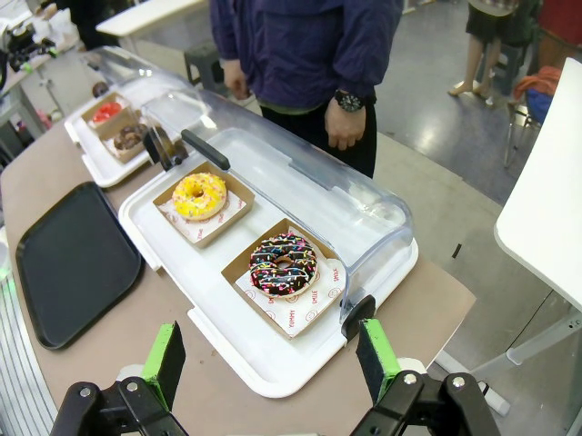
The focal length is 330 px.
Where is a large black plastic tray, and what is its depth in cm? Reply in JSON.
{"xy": [77, 259], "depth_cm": 53.6}
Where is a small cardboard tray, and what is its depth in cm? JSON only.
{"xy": [292, 313], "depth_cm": 43.3}
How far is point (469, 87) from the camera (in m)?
1.996
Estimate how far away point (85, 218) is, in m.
0.596
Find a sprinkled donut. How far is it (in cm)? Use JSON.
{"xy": [287, 247], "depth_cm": 45.2}
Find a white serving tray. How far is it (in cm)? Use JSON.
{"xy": [275, 365], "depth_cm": 39.5}
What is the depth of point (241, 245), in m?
0.508
